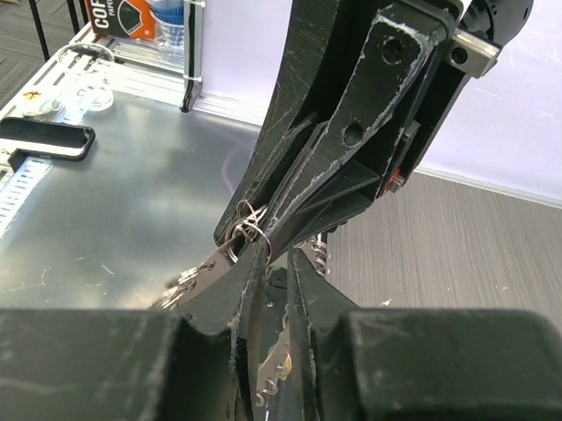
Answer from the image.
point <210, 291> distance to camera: 9.4 centimetres
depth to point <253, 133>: 72.4 centimetres
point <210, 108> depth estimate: 73.5 centimetres
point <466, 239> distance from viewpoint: 68.1 centimetres
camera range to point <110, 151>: 61.9 centimetres
